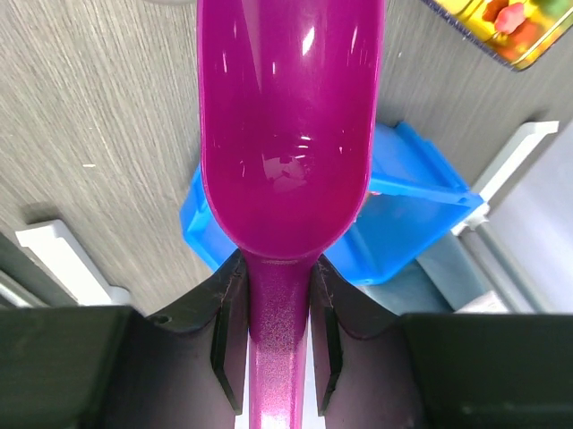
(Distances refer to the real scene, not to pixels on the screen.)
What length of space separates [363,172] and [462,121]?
0.351m

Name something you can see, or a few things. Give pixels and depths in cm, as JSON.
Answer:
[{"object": "blue bin", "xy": [403, 214], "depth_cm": 39.8}, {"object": "magenta scoop", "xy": [286, 134], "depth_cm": 13.4}]

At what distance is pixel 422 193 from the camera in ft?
0.908

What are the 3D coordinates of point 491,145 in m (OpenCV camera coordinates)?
(0.273, -0.093, 0.467)

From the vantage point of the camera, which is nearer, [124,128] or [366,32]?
[366,32]

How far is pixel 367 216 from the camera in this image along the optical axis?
1.429 feet

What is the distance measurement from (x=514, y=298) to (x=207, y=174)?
0.545 meters

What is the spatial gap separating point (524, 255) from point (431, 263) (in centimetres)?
35.1

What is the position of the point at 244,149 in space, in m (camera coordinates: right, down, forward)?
(-0.016, -0.024, 0.130)

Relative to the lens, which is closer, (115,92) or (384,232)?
(115,92)

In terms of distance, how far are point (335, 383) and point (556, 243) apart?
2.116 ft

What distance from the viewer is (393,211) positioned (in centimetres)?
41.0

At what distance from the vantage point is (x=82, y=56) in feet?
0.732

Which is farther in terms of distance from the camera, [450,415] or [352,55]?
[352,55]

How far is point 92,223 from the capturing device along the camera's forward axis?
343mm

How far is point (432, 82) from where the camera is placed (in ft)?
1.124

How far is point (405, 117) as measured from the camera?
1.212 feet

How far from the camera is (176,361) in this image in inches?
2.02
